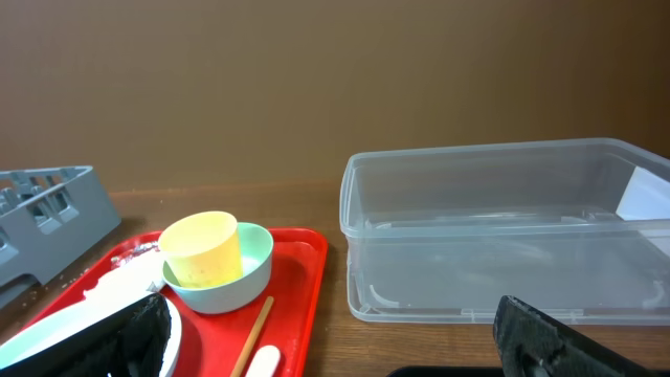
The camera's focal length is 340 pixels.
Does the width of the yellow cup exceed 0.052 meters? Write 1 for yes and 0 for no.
1
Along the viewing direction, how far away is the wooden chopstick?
0.321 meters.
